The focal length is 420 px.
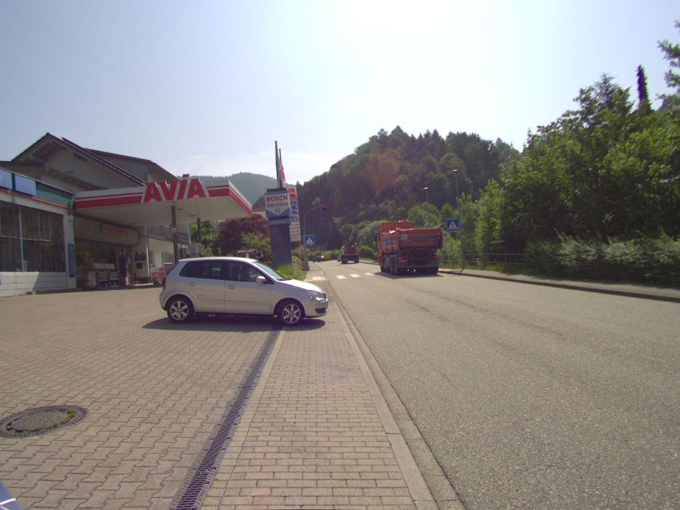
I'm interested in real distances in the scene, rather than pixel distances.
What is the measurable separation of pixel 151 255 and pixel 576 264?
94.4 ft

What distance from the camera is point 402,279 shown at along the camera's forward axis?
932 inches

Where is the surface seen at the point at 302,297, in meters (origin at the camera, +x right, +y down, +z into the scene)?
(-0.83, 0.89, 9.10)

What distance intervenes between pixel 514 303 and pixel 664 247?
495cm

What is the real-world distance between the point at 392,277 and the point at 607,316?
17.5 metres

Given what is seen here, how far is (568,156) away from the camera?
1845 centimetres

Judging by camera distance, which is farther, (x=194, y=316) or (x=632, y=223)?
(x=632, y=223)

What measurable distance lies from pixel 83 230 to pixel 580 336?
73.5 ft

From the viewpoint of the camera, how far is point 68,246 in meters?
19.5

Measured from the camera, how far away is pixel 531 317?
844 centimetres

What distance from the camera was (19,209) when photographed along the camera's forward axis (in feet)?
54.3

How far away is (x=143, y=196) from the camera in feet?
67.2

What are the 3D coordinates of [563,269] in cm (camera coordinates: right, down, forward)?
(846, 54, 1685)

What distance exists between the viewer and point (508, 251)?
80.6ft

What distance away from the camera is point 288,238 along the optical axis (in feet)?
65.8

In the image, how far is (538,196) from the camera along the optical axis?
20.5 metres

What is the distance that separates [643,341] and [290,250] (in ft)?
50.9

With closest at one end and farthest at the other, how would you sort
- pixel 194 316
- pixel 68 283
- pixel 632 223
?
pixel 194 316 < pixel 632 223 < pixel 68 283

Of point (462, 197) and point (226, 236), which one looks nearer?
point (462, 197)

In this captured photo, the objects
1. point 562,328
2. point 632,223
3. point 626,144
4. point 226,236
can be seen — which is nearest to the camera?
point 562,328

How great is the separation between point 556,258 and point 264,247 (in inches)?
1413

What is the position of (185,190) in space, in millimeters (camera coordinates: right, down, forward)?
(-7706, -3111, 20622)
